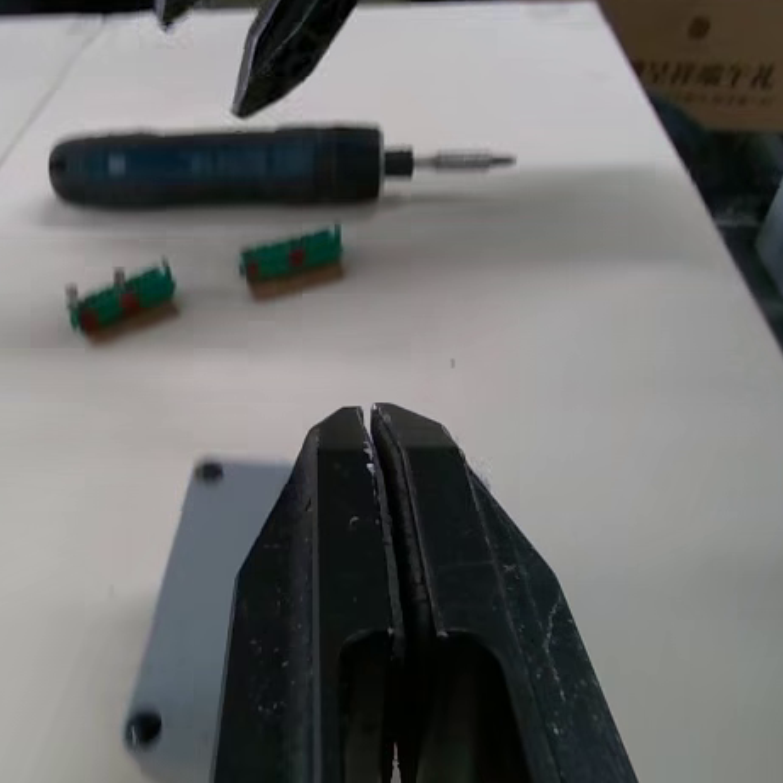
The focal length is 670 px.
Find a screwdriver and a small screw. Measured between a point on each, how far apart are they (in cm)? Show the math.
Screwdriver: at (299, 163), depth ≈ 32.1 cm
Small screw: at (209, 473), depth ≈ 17.7 cm
Gap across the image ≈ 12.9 cm
Depth gap = 32.1 − 17.7 = 14.4 cm
Straight-line distance = √(gap across the image² + depth gap²) = √(12.9² + 14.4²) = 19.3 cm
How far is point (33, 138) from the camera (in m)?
0.427
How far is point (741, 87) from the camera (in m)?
1.083
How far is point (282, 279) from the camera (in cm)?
31.0
